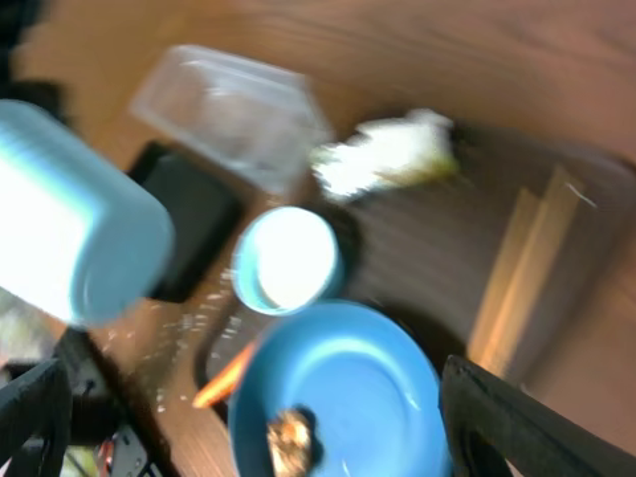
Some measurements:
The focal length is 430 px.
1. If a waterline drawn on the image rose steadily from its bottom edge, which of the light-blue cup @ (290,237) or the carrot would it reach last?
The light-blue cup.
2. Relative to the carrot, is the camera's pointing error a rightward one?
Yes.
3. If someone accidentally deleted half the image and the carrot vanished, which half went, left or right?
Left.
